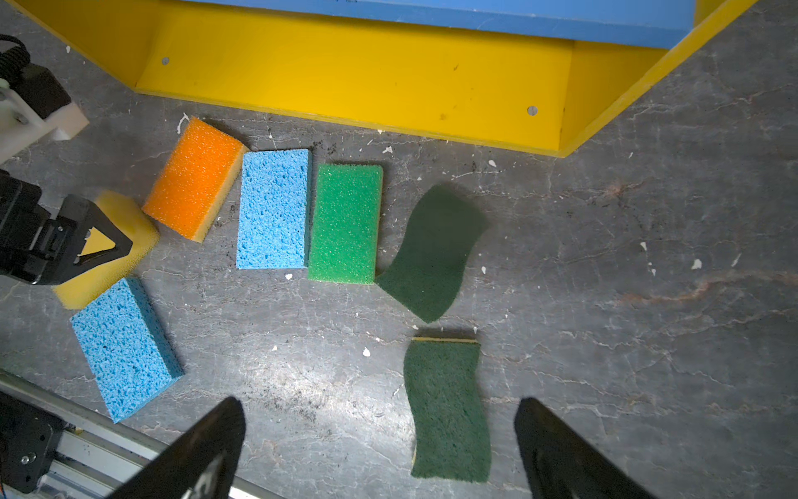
Suppose the photo is turned upside down. Does the light blue sponge near (123, 342) end up nearer the bottom than the bright green sponge near (347, 184)?
No.
If a wiper moved leftward across the whole photo, which would it pass later, the light blue sponge near (123, 342) or the bright green sponge near (347, 184)?
The light blue sponge.
A mislabeled point sits on the wavy dark green sponge near (453, 439) although it was supposed to mark the light blue sponge near (123, 342). Is the mistake an offset to the left or right?
Right.
If the wavy dark green sponge near (453, 439) were exchanged with the orange sponge near (203, 165), would the wavy dark green sponge near (453, 439) have to travel rightward in the camera's view?
No.
If the photo is revealed on screen with an upward wipe, which of the bright green sponge near (347, 184) or the light blue sponge near (123, 342) shows up first?
The light blue sponge.
As the camera sees it, are both 'the gripper isn't left of the orange sponge near (203, 165)' and 'the orange sponge near (203, 165) isn't right of the gripper' true?
Yes.
